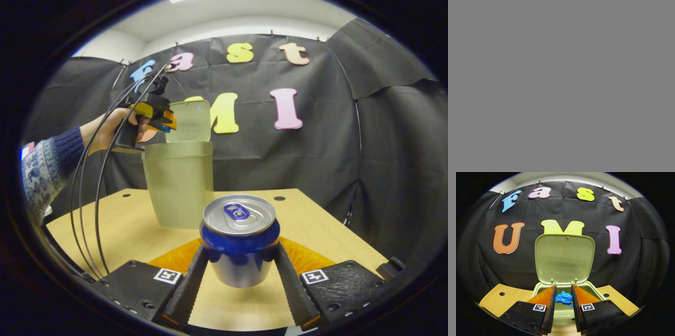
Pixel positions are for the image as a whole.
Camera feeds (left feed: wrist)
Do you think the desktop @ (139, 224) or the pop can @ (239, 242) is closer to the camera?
the pop can
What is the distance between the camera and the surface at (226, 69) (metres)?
0.802 meters
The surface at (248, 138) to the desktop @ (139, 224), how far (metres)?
0.712 meters
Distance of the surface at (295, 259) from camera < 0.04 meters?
no
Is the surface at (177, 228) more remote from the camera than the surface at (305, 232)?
yes
